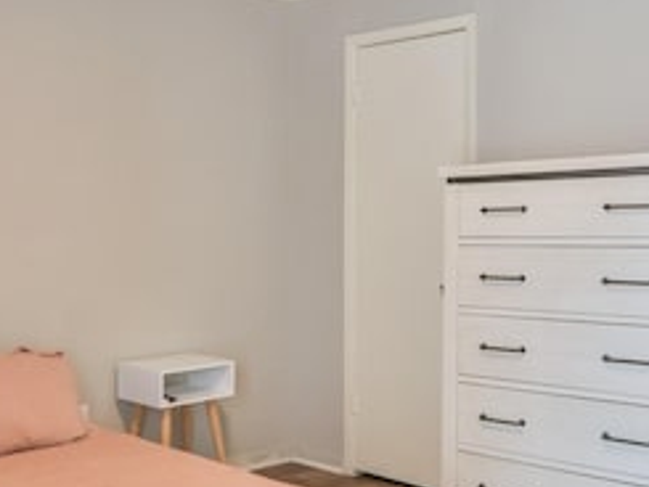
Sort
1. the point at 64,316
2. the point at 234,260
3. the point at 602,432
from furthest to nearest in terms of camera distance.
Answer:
the point at 234,260 > the point at 64,316 > the point at 602,432

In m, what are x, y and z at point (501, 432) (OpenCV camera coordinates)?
(0.63, 0.68, 3.28)

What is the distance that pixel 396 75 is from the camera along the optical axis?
13.8 ft

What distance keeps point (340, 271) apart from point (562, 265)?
58.9 inches

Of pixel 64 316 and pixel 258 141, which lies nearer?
pixel 64 316

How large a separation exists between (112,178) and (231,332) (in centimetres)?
98

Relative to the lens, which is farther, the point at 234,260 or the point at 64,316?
the point at 234,260

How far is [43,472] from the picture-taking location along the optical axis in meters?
2.67

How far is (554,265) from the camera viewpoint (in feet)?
10.3

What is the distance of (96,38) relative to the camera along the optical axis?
3.76 m

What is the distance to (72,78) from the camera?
3.69m

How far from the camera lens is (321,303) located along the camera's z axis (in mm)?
4499

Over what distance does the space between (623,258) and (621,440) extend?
59cm

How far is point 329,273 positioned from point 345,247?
0.53 feet

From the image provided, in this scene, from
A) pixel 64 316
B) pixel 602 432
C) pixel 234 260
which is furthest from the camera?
pixel 234 260

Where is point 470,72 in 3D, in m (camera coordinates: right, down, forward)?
(0.61, -0.73, 3.94)

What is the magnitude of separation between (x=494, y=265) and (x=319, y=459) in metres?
1.70

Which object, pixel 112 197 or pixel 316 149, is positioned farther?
pixel 316 149

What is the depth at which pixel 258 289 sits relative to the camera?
4461 millimetres

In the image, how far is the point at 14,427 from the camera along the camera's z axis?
9.52 ft

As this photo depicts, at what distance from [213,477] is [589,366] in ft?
4.31

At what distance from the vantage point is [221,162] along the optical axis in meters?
4.28

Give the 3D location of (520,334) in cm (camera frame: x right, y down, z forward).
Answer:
(68, 32, 323)
